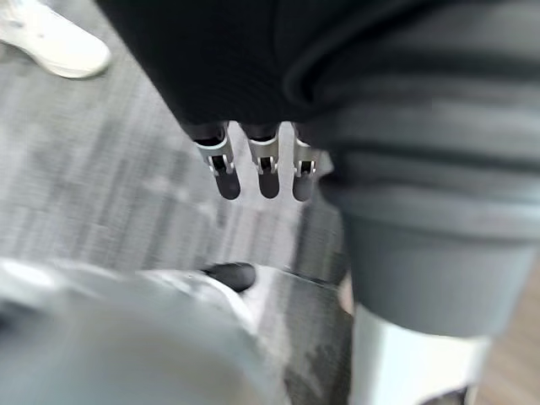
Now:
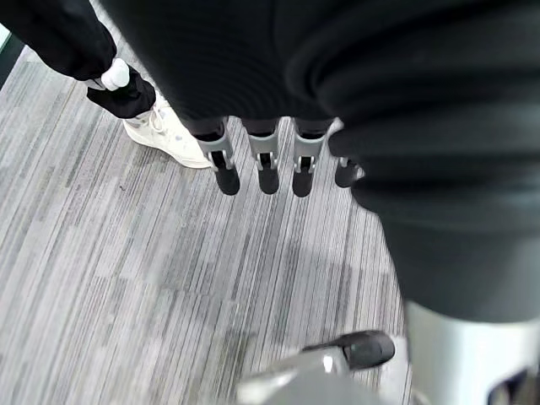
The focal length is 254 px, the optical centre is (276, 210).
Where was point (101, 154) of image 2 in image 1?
out of view
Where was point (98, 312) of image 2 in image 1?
out of view
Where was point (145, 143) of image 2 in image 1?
[3, 38]
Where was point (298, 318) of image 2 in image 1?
[171, 244]
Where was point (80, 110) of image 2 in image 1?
out of view
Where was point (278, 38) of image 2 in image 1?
on the gripper
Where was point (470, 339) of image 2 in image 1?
moved
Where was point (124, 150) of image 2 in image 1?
out of view
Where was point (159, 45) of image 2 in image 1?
on the gripper
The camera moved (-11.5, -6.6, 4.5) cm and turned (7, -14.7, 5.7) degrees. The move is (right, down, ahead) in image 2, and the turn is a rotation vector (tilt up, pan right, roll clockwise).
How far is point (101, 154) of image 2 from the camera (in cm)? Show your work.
Match in image 1: out of view, so can't triangulate
Estimated depth ≈ 64.3 cm
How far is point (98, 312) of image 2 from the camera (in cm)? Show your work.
Match in image 1: out of view, so can't triangulate
Estimated depth ≈ 55.0 cm
